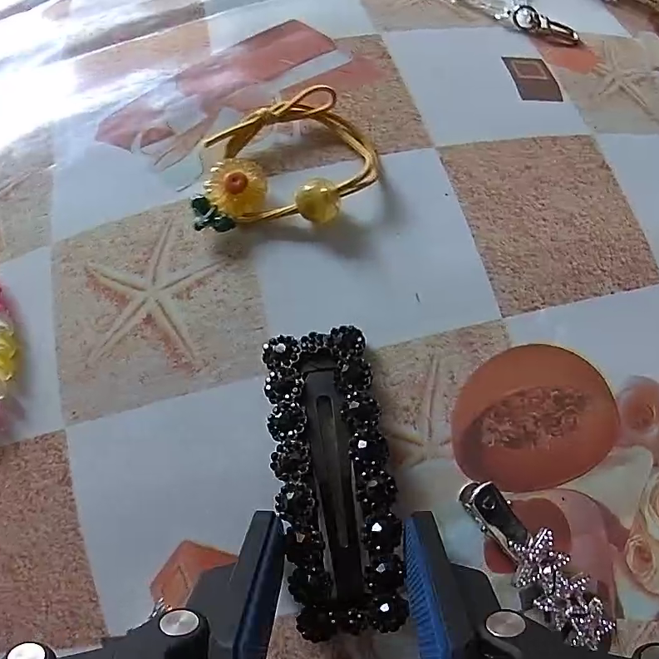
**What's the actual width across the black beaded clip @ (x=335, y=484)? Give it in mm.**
28

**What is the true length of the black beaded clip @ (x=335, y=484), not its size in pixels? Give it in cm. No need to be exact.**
8

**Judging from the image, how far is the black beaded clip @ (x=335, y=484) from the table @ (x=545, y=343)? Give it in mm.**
74

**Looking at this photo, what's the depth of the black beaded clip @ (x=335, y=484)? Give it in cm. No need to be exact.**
13

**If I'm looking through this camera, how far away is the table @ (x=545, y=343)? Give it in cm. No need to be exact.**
14

